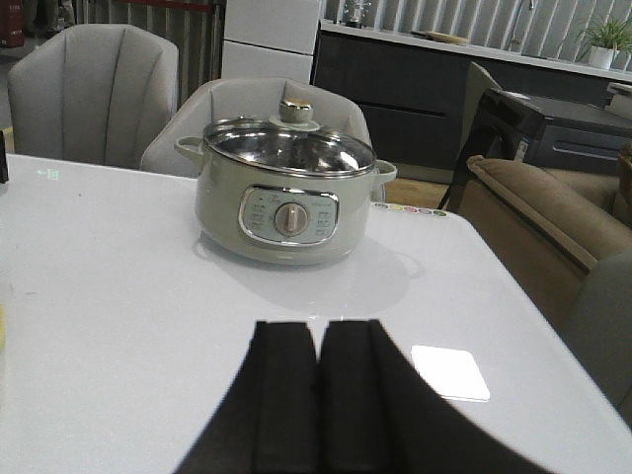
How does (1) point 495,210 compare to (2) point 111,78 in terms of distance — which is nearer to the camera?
(2) point 111,78

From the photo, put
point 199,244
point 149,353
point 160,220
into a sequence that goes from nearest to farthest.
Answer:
point 149,353, point 199,244, point 160,220

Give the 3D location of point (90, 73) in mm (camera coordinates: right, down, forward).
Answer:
(-644, -440, 1419)

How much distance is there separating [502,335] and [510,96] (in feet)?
5.519

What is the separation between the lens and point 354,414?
86 millimetres

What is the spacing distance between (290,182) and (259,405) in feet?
1.616

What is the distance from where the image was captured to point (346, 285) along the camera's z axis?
2.067 feet

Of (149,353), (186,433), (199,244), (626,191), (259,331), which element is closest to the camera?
(259,331)

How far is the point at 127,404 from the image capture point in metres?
0.404

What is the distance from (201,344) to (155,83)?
1049 millimetres

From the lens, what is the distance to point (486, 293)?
66.9 centimetres

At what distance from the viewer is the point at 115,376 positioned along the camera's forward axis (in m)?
0.430

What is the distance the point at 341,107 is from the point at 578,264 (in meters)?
0.665

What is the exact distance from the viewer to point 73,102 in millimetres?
1433

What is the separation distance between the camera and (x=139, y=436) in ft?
1.242

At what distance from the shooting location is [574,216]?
4.051ft

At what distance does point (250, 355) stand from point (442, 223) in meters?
0.813

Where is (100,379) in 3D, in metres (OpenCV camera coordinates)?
(-0.184, 0.133, 0.424)

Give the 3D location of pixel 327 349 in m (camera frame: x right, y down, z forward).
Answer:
(0.003, 0.027, 0.108)

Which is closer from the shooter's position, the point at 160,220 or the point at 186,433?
the point at 186,433

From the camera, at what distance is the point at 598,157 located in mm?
1776

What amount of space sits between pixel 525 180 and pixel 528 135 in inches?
15.61

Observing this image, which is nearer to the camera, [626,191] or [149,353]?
[149,353]
